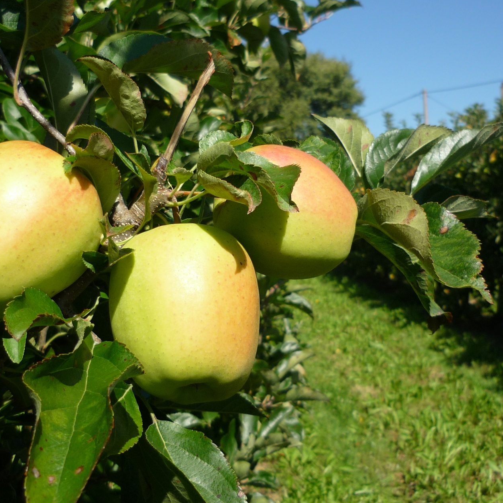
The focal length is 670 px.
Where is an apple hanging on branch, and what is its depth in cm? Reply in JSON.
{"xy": [14, 224], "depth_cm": 30.2}
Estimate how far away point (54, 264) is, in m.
0.309
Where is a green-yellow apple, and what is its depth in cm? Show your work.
Location: (186, 311)
Endpoints: (168, 225), (206, 399)
Apparent size = sqrt((206 - 168)**2 + (399 - 225)**2) = 178 px
Physical size ~ 8.5 cm
Distance from the camera = focal length * physical size / apparent size = 670 * 8.5 / 178 = 32.0 cm
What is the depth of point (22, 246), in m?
0.302
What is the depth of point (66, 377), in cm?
28.2
